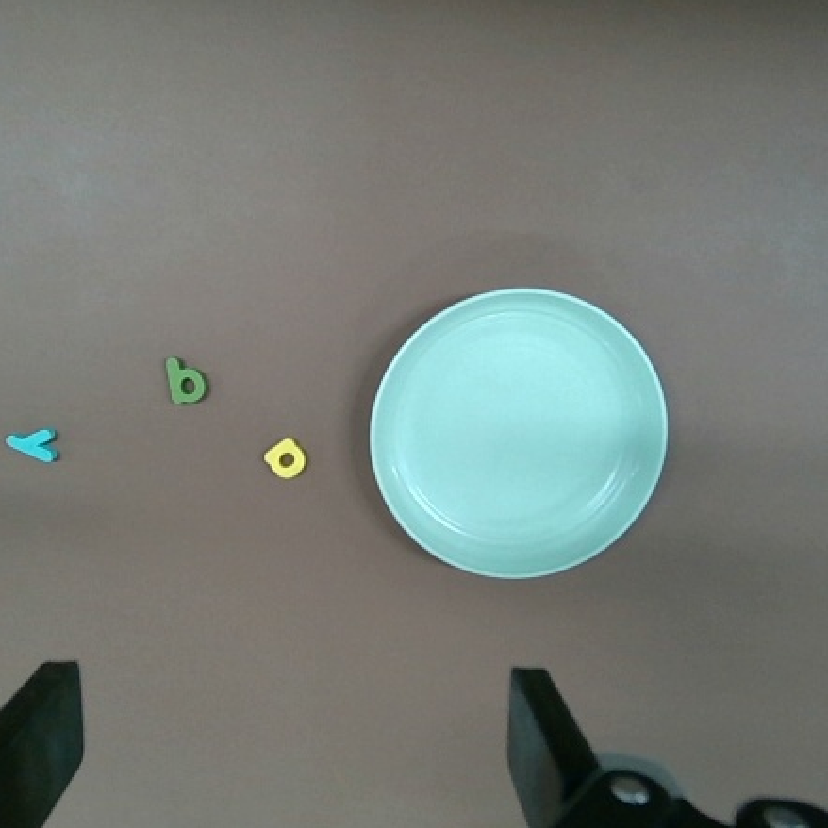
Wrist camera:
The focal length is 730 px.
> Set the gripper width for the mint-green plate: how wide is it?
0.199m
